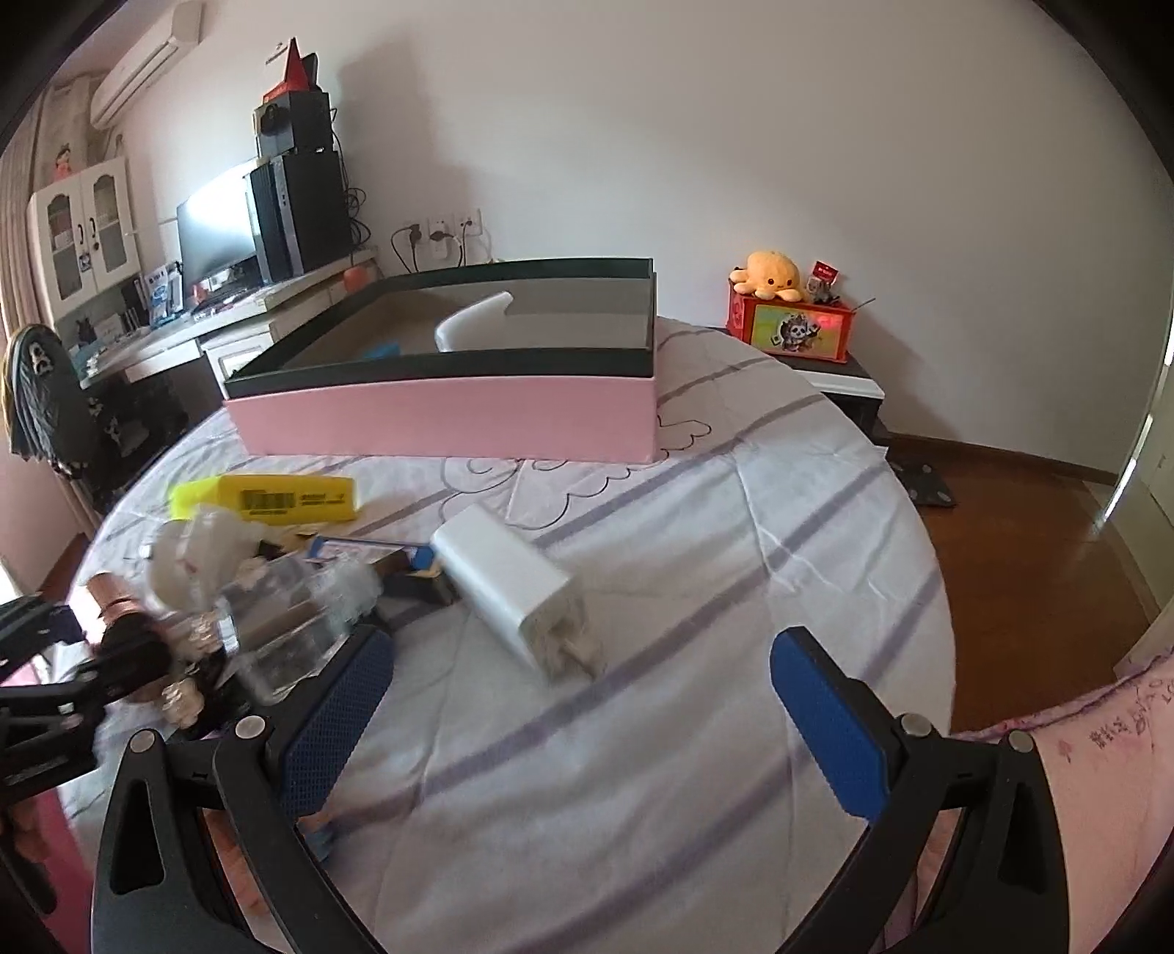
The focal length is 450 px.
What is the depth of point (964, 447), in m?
1.319
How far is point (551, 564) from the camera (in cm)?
12.6
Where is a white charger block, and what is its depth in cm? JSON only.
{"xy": [515, 588], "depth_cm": 12.1}
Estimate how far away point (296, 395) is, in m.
0.223
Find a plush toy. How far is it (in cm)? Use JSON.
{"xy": [768, 273], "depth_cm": 96.0}
